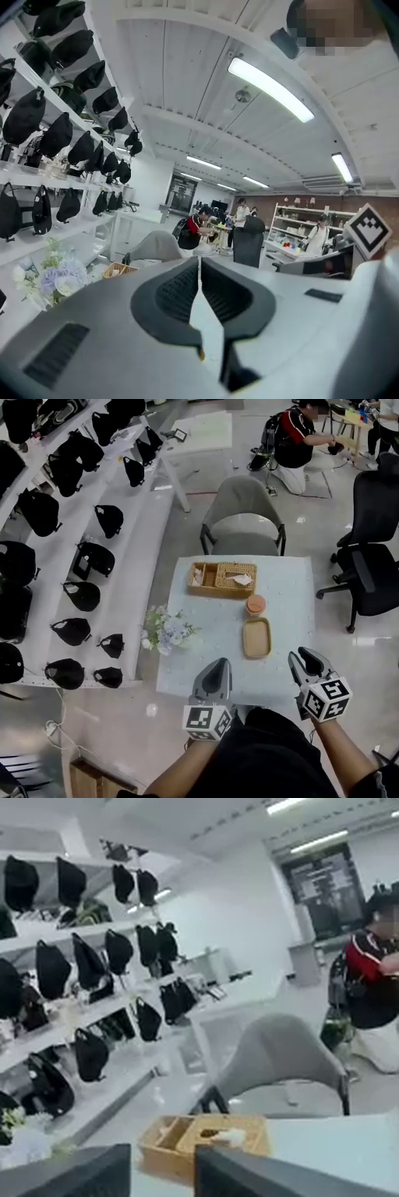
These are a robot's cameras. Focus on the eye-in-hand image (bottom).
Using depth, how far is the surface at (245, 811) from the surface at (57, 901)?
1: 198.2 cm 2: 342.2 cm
2
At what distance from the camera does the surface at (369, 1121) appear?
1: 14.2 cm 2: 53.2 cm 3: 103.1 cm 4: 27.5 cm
2
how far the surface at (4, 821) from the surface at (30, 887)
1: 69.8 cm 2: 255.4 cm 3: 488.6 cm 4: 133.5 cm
4
